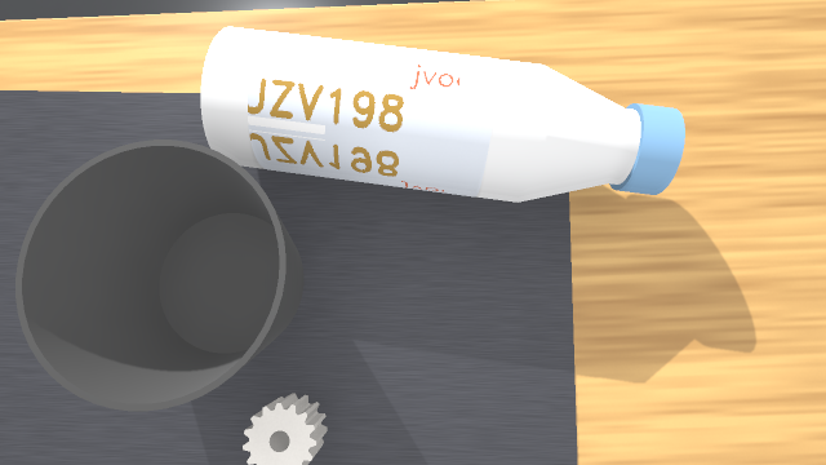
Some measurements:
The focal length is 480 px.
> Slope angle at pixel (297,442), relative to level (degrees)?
0°.
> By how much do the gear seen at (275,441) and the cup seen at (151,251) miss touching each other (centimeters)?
1.6 cm.
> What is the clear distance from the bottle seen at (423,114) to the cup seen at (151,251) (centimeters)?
0.9 cm.
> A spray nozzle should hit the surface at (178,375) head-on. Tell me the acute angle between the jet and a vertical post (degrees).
81°.
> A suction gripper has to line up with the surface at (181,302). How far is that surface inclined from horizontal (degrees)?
0°.
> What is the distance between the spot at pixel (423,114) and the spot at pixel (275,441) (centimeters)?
11.9 cm.
